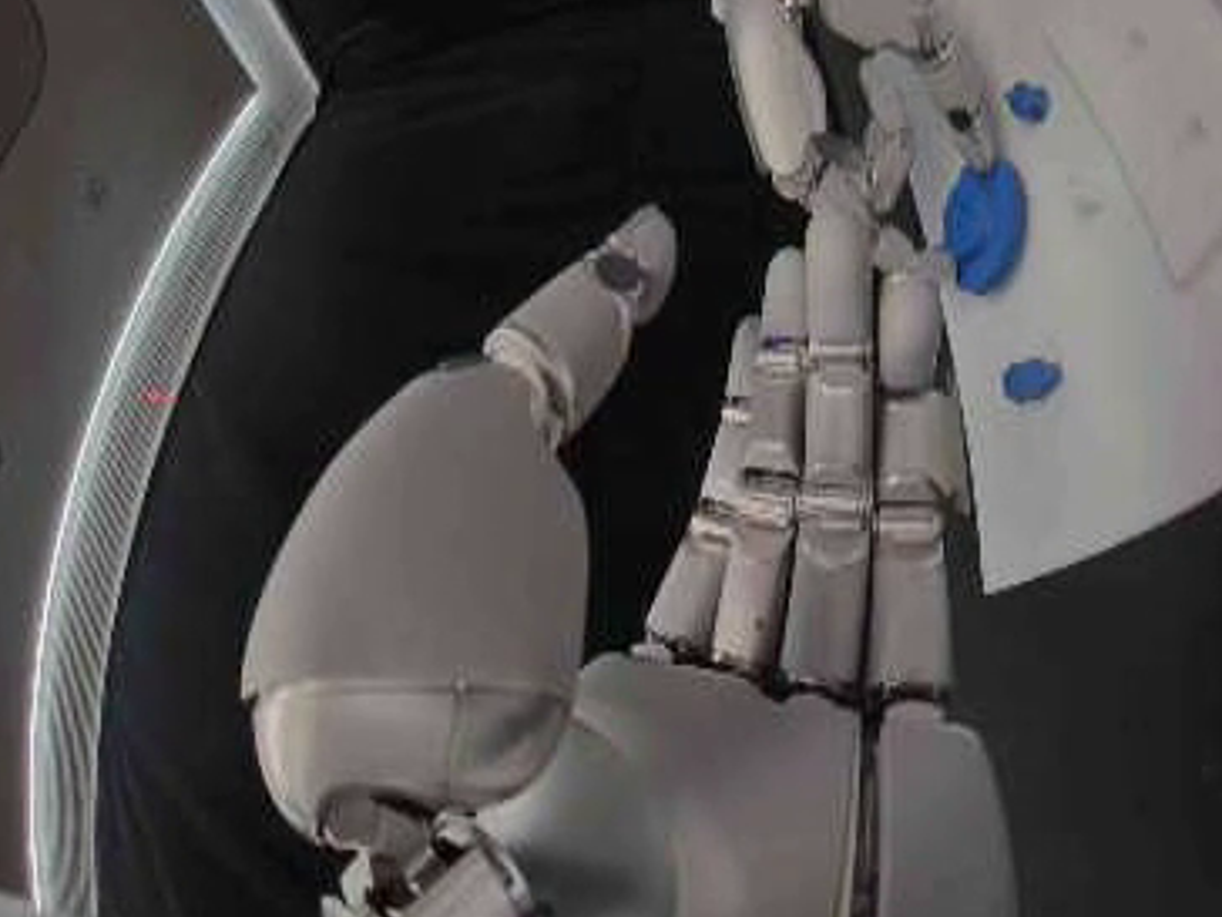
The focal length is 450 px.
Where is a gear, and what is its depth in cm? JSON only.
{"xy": [981, 223], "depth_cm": 18.1}
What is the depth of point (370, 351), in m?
0.895
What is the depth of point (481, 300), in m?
0.871
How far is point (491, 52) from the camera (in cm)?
126.1
